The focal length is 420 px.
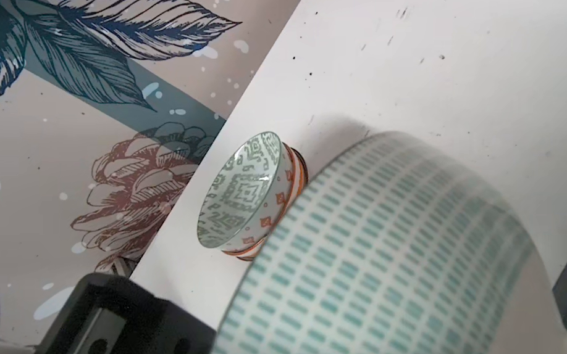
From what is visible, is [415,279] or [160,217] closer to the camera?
[415,279]

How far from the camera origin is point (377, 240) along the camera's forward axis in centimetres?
7.5

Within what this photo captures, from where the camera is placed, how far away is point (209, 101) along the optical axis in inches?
28.47

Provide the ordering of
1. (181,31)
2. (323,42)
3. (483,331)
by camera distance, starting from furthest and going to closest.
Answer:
(181,31), (323,42), (483,331)

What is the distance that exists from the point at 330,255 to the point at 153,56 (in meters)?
0.642

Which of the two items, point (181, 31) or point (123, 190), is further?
point (123, 190)

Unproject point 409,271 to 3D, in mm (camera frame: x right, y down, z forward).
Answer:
(23, 16, 71)

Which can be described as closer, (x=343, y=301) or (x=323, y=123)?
(x=343, y=301)

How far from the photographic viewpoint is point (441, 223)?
7.6 centimetres

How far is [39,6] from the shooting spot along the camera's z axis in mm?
579

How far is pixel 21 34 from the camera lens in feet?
1.905

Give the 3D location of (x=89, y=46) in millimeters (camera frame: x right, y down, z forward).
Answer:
(-258, -168, 618)

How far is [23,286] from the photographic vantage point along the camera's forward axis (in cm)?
69.4

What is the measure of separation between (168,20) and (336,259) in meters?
0.646

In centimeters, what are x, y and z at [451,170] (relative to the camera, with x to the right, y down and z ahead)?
(3.8, -0.1, 8.8)

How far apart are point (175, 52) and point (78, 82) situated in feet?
0.446

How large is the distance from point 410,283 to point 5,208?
699 millimetres

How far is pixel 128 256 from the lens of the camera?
0.755 meters

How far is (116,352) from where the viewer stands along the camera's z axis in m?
0.147

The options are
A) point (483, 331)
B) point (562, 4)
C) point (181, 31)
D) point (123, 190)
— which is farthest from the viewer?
point (123, 190)

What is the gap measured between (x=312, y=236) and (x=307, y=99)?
1.579 feet

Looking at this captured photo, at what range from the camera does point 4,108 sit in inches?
23.66

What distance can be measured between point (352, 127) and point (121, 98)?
0.373 metres
